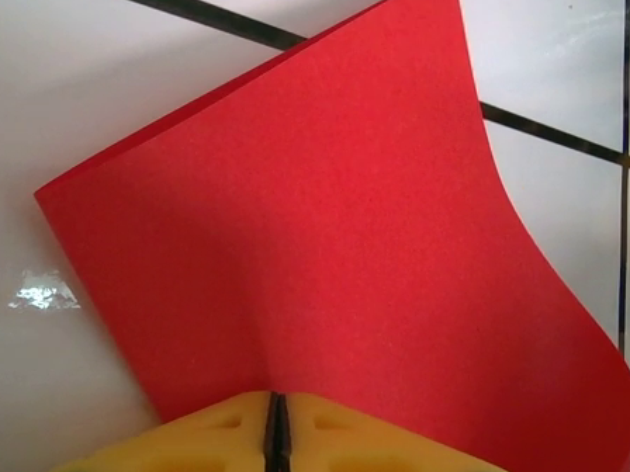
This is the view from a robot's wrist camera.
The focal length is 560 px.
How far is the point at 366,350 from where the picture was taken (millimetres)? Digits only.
109

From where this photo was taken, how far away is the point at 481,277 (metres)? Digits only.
0.129

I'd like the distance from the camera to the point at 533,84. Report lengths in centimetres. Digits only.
14.8

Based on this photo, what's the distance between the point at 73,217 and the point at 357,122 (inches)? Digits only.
2.2

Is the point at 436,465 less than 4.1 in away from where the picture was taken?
yes

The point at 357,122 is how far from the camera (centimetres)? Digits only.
10.9

